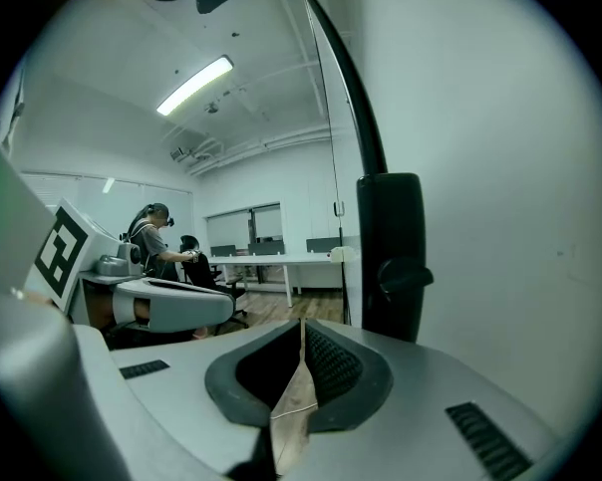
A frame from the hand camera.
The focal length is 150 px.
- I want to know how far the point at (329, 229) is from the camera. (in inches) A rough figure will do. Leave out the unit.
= 101
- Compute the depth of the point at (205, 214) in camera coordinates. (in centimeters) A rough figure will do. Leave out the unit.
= 331
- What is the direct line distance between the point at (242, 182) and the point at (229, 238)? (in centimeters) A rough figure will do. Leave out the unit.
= 128
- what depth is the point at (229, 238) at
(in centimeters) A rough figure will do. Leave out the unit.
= 324
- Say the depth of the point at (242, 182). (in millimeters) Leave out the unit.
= 2991
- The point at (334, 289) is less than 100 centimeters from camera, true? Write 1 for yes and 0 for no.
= 0
